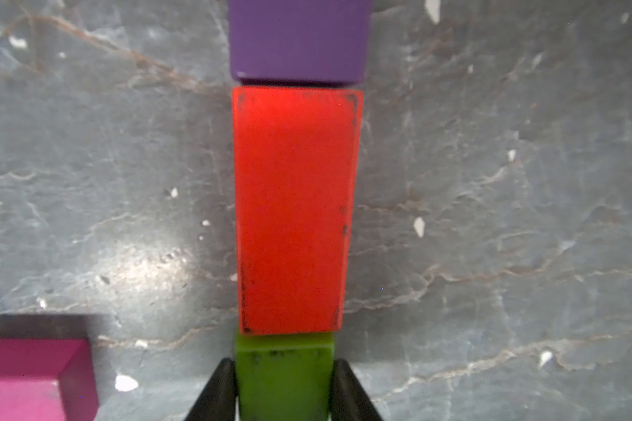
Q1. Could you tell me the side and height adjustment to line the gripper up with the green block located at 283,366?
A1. 0.2 centimetres left, then 1.3 centimetres up

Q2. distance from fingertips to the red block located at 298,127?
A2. 7.4 centimetres

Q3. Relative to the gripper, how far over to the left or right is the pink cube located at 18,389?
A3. 7.5 centimetres left

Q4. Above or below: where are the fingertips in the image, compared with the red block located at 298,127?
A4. below

